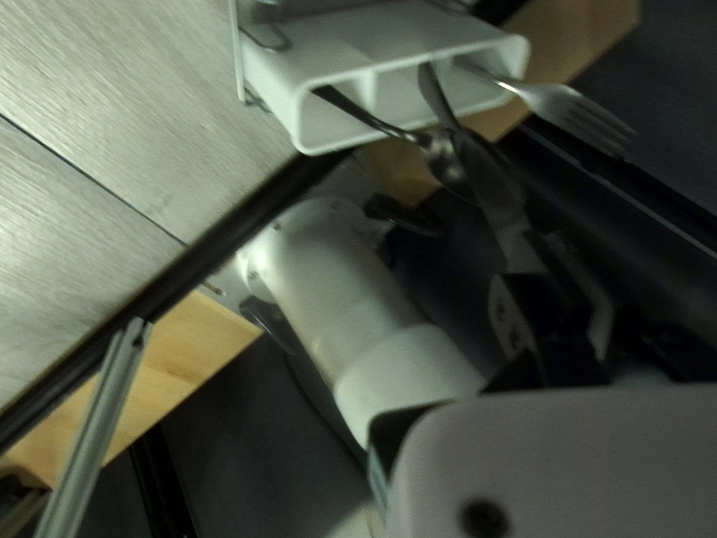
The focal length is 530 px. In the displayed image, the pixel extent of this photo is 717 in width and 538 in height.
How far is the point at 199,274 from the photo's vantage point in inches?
16.86

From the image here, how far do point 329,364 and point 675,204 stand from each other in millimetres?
472

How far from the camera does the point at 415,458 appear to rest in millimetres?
78

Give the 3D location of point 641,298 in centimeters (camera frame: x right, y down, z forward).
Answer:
(32.9, 3.5, 64.6)

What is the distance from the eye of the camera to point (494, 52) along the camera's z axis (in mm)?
340

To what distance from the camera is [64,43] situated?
285 millimetres

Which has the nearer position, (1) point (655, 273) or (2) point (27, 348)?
(2) point (27, 348)

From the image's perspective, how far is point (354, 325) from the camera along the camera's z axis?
395mm

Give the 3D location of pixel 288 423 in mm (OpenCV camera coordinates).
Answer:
(-107, 232, 805)

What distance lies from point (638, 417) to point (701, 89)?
0.60 meters

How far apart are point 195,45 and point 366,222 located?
197mm

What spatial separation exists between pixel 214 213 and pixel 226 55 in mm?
126

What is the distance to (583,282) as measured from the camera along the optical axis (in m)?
0.13

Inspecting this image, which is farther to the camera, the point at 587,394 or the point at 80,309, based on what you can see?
the point at 80,309

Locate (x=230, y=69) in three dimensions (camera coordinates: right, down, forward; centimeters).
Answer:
(-8.3, -13.0, 34.6)

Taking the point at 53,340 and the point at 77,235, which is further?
the point at 53,340

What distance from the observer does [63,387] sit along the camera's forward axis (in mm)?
436

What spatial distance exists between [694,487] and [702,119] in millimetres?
615

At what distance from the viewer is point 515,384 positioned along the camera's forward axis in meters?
0.11

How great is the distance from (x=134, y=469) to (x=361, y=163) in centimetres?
69.6

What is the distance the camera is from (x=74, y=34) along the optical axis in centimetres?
28.5

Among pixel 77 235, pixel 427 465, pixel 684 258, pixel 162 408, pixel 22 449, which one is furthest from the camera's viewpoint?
pixel 684 258

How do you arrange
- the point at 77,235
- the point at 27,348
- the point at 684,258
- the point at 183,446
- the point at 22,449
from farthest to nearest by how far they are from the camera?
the point at 183,446 > the point at 684,258 > the point at 22,449 > the point at 27,348 > the point at 77,235
